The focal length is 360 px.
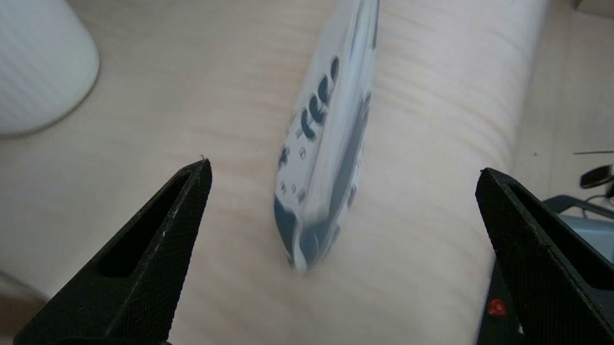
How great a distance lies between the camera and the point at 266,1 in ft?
0.88

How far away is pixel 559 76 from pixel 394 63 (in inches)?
49.73

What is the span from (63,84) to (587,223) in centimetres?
84.7

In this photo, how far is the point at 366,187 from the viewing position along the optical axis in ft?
0.62

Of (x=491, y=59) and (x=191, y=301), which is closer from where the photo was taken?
(x=191, y=301)

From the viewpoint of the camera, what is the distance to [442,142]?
20.0cm

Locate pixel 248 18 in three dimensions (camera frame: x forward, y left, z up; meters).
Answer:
(0.260, 0.041, 0.108)

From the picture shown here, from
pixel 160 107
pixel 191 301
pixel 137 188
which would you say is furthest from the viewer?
pixel 160 107

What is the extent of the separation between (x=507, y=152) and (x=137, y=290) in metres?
0.20

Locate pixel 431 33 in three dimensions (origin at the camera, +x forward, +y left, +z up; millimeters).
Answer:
(243, -83, 93)

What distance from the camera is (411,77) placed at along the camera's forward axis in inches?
8.84

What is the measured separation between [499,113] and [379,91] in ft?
0.23

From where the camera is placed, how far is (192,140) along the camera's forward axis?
20.9 cm

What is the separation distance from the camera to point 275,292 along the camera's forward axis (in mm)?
163

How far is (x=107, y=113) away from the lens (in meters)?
0.22

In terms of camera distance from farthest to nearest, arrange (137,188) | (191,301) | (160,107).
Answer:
(160,107) > (137,188) > (191,301)

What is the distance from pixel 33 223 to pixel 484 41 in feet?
0.93

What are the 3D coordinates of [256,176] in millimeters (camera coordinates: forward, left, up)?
(194, 26, -3)

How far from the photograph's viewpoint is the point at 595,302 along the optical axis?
0.07m

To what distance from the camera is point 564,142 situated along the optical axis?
1.07 meters

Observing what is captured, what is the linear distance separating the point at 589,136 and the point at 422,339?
4.087 feet

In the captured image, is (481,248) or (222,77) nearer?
(481,248)
